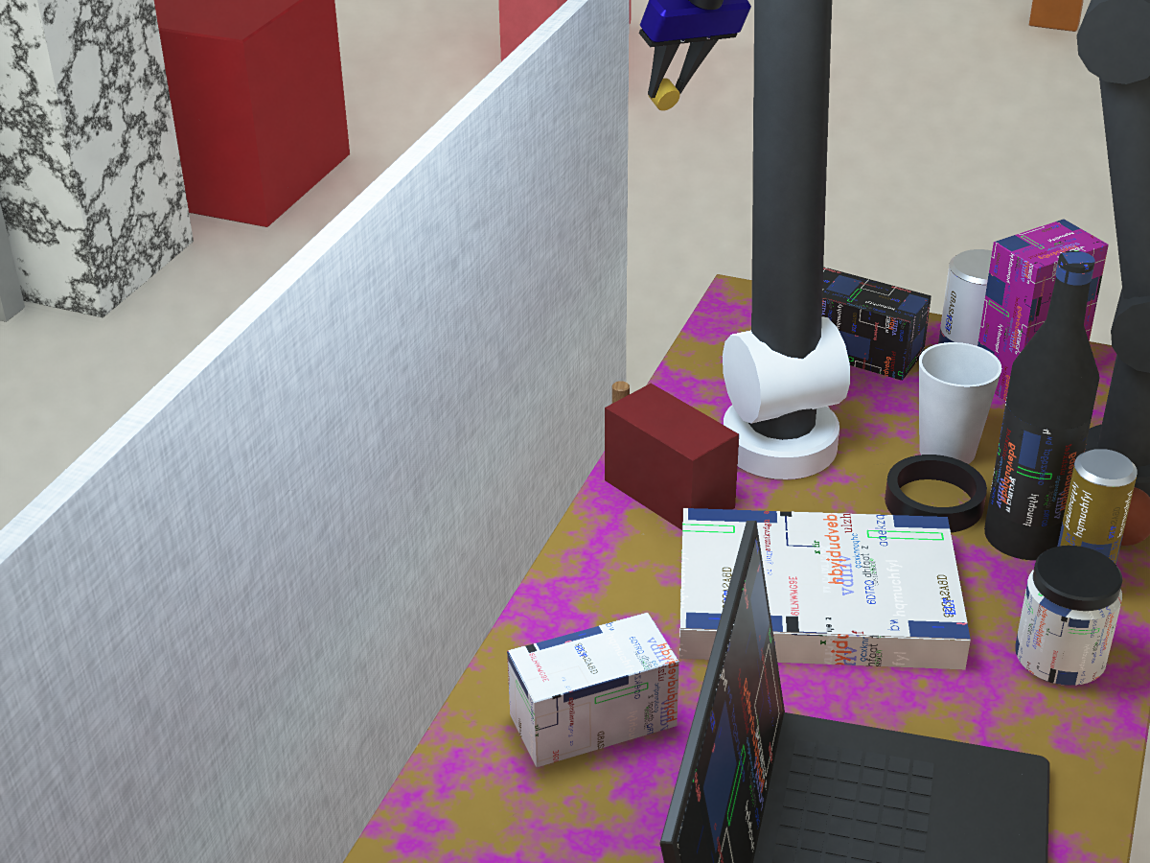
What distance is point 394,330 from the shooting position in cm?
143.7

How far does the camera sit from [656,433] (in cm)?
156.0

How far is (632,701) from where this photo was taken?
1335 millimetres

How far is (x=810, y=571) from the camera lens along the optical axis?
1.479 metres

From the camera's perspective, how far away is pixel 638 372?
3034 millimetres

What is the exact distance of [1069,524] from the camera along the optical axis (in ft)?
4.818

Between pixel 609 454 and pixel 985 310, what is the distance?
1.454 ft

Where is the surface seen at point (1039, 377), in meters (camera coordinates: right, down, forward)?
(0.407, -0.047, 1.439)

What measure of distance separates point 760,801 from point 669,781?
0.088 meters

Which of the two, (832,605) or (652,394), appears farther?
(652,394)

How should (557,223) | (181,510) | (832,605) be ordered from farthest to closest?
(557,223) > (832,605) > (181,510)

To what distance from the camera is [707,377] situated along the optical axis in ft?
5.913

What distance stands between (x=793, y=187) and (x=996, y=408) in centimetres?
40.0

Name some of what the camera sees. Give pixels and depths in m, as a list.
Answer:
- bottle (1045,420): 1.453 m
- cylinder (666,95): 1.776 m

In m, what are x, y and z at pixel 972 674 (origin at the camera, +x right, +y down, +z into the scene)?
(0.343, 0.210, 1.419)

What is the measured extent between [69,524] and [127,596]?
9.9cm

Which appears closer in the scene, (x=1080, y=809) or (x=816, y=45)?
(x=1080, y=809)

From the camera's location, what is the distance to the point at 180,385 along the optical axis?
1.135 m
